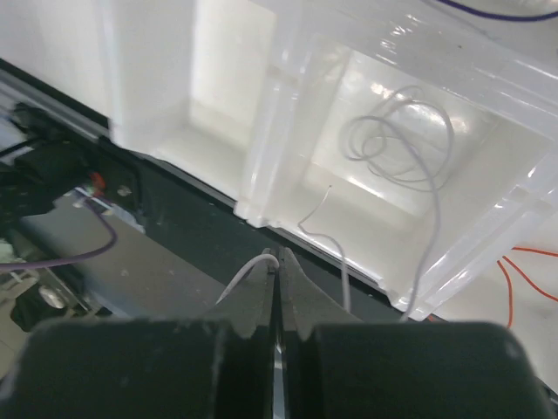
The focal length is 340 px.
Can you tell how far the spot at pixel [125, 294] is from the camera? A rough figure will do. 66 cm
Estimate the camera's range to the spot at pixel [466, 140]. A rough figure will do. 21 cm
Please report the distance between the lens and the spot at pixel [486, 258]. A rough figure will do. 17 cm
